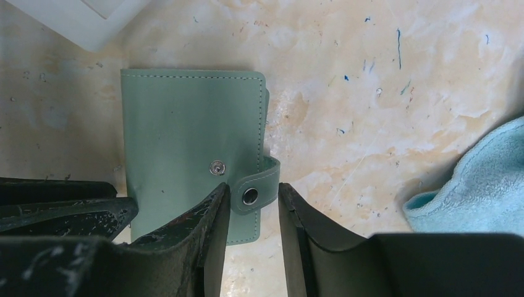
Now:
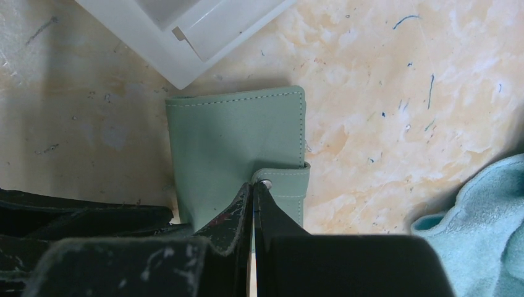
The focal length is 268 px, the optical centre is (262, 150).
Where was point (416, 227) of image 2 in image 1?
[408, 206]
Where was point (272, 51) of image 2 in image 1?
[205, 16]
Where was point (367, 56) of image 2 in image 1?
[315, 14]
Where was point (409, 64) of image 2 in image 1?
[367, 19]
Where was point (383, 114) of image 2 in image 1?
[346, 77]
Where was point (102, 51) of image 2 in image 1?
[29, 30]
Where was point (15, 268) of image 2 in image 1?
out of view
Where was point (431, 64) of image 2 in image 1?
[393, 17]
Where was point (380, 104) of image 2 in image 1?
[340, 67]
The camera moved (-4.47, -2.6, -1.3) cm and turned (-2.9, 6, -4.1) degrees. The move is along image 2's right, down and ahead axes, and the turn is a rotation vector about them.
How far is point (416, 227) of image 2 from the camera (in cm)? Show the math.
Same point in image 1: (408, 206)
Lens distortion: small
Corrected for the turn = (408, 206) rotated by (2.9, -6, 4.1) degrees = (369, 198)
Parallax in x = 369 − 416 = -47 px
Pixels from centre = 369 − 262 = 107 px
Depth = (focal length × move right − pixels from centre × move ahead) / parallax = (268 × (-4.47) − 107 × (-1.3)) / (-47) = (-1197.96 − (-139.1)) / (-47) = -1058.86 / (-47) = 22.5 cm
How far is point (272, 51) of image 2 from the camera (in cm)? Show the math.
Same point in image 1: (205, 16)
Lens distortion: small
Corrected for the turn = (205, 16) rotated by (2.9, -6, 4.1) degrees = (184, -10)
Parallax in x = 184 − 272 = -88 px
Pixels from centre = 184 − 262 = -78 px
Depth = (focal length × move right − pixels from centre × move ahead) / parallax = (268 × (-4.47) − (-78) × (-1.3)) / (-88) = (-1197.96 − 101.4) / (-88) = -1299.36 / (-88) = 14.8 cm
